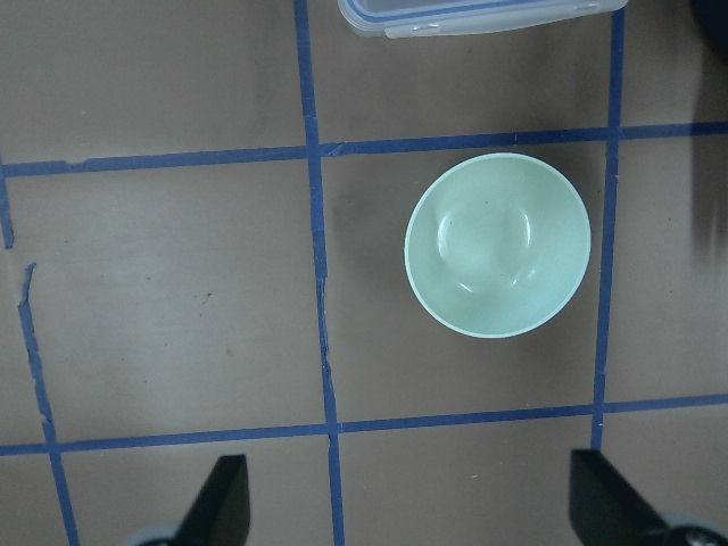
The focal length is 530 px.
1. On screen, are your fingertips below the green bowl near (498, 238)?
Yes.
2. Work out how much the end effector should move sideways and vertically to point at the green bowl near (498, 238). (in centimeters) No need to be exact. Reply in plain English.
It needs 10 centimetres right and 6 centimetres up.
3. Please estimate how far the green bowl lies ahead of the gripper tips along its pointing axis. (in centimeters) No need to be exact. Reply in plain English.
28 centimetres.
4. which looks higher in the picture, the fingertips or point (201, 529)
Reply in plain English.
The fingertips are higher in the picture.
